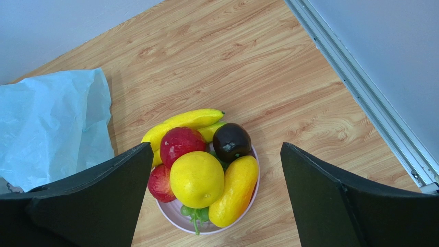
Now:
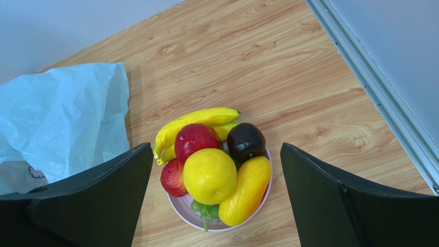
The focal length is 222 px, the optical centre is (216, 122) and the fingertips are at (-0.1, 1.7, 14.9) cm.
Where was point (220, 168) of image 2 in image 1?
[207, 171]
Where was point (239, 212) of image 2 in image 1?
[229, 213]
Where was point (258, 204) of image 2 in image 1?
[247, 203]
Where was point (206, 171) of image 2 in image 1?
[192, 175]
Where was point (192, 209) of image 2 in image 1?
[182, 214]
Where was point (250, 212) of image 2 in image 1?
[240, 212]
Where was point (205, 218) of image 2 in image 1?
[196, 221]
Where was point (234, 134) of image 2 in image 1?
[219, 135]
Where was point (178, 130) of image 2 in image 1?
[163, 135]
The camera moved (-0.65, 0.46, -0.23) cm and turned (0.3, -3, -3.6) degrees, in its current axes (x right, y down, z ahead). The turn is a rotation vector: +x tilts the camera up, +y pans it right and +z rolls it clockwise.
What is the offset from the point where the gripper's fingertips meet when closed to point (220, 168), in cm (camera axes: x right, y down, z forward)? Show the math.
Same point in image 1: (207, 171)
Lens distortion: small
Without the rotation = (207, 171) rotated by (-0.3, 3, 3.6) degrees = (216, 172)
Disparity in x = 216 - 220 = -4 px, too small to triangulate
Depth ≈ 29.6 cm
Right of the camera = (x - centre x) × depth / focal length = (220 - 216) × 29.6 / 222 = 0.5 cm
Down from the camera = (y - centre y) × depth / focal length = (168 - 122) × 29.6 / 222 = 6.1 cm
Offset = (right, down, depth) - fingertips = (0.5, 6.1, 29.6) - (-0.1, 1.7, 14.9) = (0.6, 4.4, 14.7) cm
Between the fingers? no
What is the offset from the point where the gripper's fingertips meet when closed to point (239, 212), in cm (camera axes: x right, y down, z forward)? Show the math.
Same point in image 1: (229, 213)
Lens distortion: small
Without the rotation = (229, 213) rotated by (-0.3, 3, 3.6) degrees = (235, 216)
Disparity in x = 235 - 239 = -4 px, too small to triangulate
Depth ≈ 32.7 cm
Right of the camera = (x - centre x) × depth / focal length = (239 - 216) × 32.7 / 222 = 3.4 cm
Down from the camera = (y - centre y) × depth / focal length = (212 - 122) × 32.7 / 222 = 13.3 cm
Offset = (right, down, depth) - fingertips = (3.4, 13.3, 32.7) - (-0.1, 1.7, 14.9) = (3.5, 11.6, 17.8) cm
Between the fingers? no
